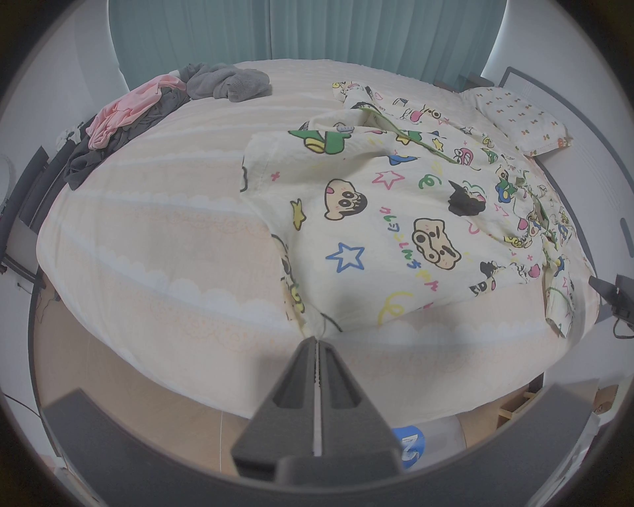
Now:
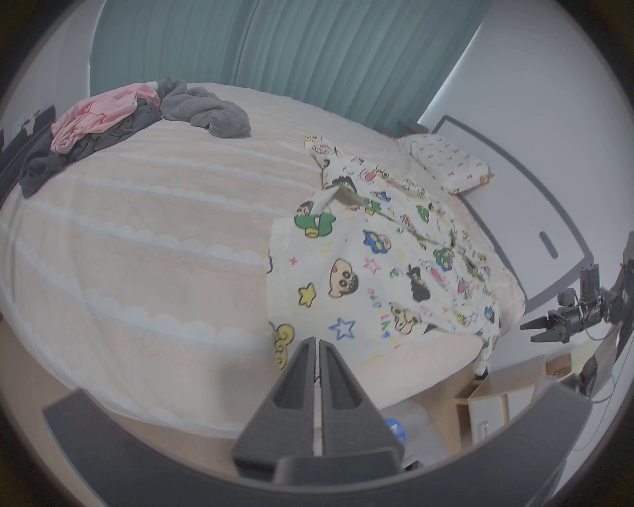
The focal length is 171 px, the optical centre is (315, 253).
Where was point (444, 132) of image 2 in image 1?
[511, 86]
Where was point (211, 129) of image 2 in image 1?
[230, 96]
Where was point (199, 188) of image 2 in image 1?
[202, 147]
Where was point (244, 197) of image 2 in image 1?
[243, 147]
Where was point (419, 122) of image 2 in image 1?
[482, 75]
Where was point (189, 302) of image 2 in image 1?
[160, 250]
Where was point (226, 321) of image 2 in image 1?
[182, 271]
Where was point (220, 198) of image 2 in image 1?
[218, 152]
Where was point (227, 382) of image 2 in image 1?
[168, 336]
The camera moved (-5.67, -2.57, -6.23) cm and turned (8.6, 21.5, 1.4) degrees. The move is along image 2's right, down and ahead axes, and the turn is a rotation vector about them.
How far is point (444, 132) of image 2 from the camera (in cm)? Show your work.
Match in image 1: (511, 86)
Lens distortion: too large to triangulate
Depth ~ 98.6 cm
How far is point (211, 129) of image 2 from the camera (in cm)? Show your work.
Match in image 1: (230, 96)
Lens distortion: too large to triangulate
Depth ~ 27.8 cm
